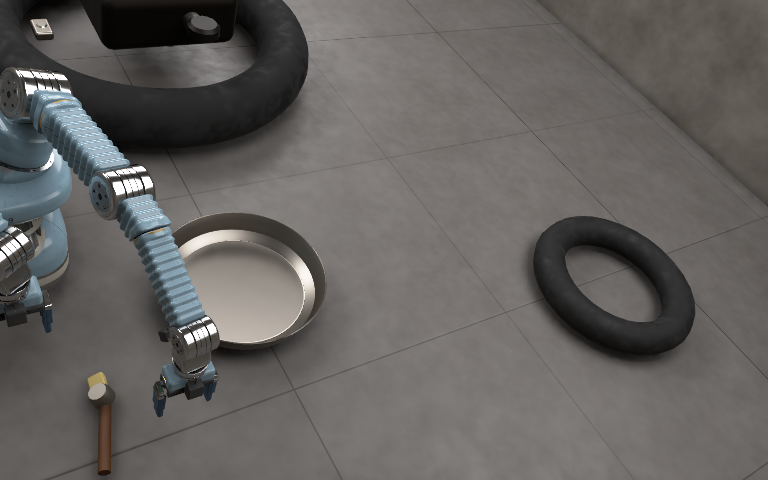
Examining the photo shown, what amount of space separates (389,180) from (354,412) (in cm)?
88.9

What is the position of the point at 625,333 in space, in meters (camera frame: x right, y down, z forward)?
(0.694, 0.269, 2.009)

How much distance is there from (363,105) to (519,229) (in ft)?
2.44

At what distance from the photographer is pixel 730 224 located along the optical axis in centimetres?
270.5

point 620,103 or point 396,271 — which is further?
point 620,103

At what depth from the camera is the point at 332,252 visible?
2.04 m

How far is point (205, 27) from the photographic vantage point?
205.2 cm

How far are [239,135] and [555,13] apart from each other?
2.07 metres

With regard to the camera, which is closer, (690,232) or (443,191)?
(443,191)

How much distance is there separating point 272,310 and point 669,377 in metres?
1.18

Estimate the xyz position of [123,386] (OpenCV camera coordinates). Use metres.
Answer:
(-0.591, 0.332, 1.584)

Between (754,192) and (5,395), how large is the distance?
2.79m

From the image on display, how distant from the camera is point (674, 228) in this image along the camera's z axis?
2586 mm

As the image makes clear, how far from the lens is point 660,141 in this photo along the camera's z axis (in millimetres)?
2996

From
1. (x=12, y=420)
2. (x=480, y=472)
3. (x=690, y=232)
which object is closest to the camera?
(x=12, y=420)

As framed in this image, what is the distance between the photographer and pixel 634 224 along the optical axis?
2536 millimetres

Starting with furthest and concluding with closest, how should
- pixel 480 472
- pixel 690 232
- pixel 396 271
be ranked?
pixel 690 232 → pixel 396 271 → pixel 480 472

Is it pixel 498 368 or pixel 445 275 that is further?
pixel 445 275

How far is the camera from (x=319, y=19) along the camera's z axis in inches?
115.00

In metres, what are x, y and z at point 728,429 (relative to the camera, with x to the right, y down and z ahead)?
(0.980, 0.539, 1.987)

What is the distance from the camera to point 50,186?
61.46 inches

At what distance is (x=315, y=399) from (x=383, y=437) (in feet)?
0.61

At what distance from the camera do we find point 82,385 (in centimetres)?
156.0
